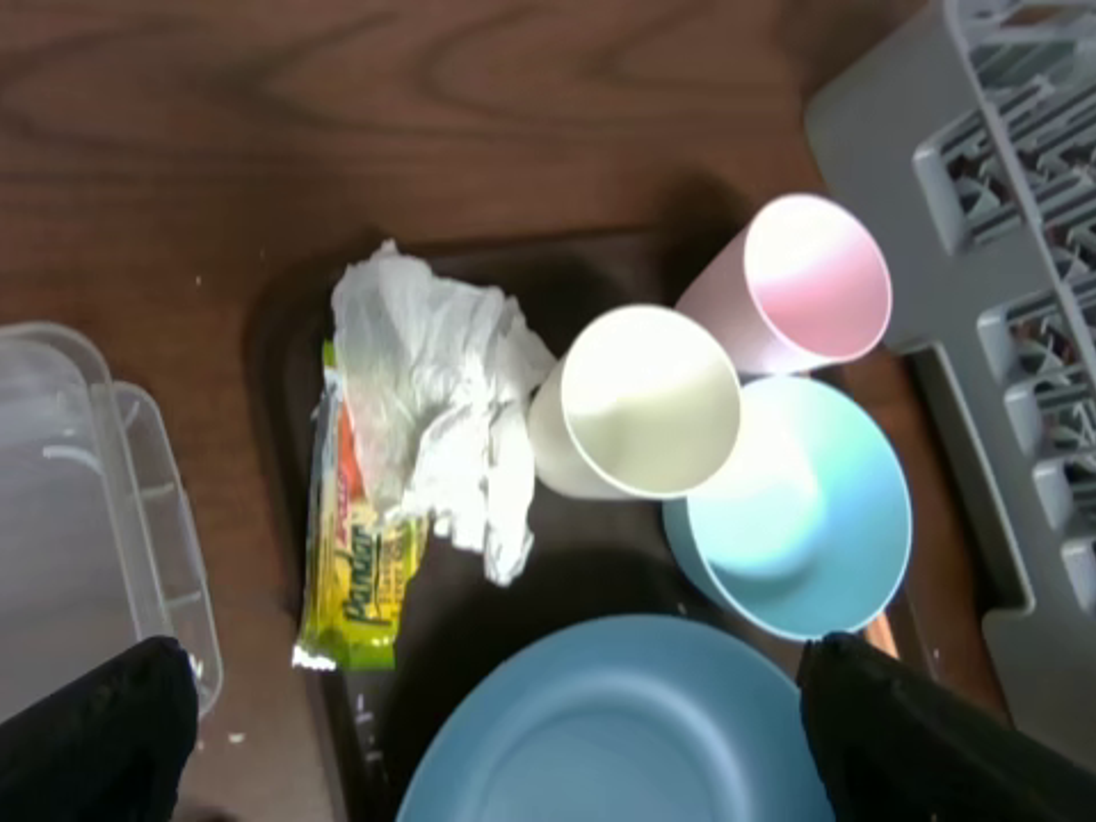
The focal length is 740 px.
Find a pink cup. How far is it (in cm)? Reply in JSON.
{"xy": [791, 295], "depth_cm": 36.0}
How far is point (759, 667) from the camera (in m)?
0.31
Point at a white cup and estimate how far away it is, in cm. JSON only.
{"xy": [638, 403], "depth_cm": 32.2}
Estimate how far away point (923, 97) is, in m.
0.38
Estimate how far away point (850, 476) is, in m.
0.37
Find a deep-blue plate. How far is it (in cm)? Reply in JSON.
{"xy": [633, 722], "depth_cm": 33.4}
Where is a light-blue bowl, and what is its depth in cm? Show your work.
Location: (791, 537)
Endpoints: (737, 611), (869, 419)
Apparent size = sqrt((869 - 737)^2 + (611 - 419)^2) = 233 px
Real size ≈ 11.3 cm
Distance = focal length * real size / apparent size = 740 * 11.3 / 233 = 35.9 cm
